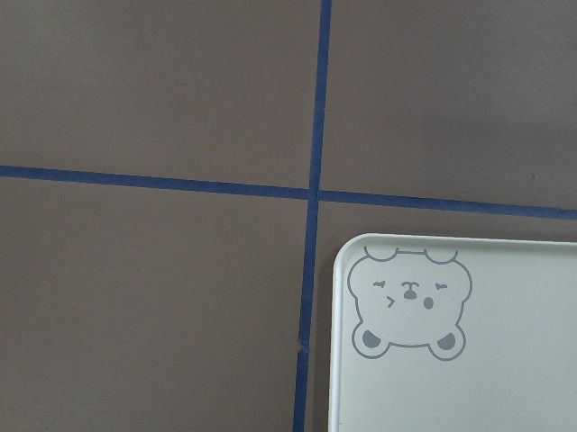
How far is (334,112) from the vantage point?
0.389 metres

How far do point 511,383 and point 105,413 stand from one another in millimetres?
356

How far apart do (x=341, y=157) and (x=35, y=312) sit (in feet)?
0.991

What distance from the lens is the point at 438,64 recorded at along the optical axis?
397mm

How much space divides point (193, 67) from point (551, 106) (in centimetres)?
34.0

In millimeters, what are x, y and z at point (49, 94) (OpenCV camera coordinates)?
(-217, -112, 379)

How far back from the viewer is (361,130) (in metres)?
0.389

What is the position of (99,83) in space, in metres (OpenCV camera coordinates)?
(-0.172, -0.123, 0.381)

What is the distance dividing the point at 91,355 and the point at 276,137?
25.1 centimetres

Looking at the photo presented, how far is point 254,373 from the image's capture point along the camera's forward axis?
36.6cm

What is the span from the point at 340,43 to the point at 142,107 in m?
0.192

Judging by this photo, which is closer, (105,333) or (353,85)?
(105,333)

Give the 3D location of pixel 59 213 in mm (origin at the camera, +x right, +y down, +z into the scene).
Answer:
(-202, -4, 370)

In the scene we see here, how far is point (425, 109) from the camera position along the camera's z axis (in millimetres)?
393

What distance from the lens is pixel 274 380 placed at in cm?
36.6

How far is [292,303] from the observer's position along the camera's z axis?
37.3cm

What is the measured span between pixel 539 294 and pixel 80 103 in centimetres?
45.2

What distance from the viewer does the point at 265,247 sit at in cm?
37.6

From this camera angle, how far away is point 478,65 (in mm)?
399

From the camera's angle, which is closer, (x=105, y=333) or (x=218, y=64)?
(x=105, y=333)
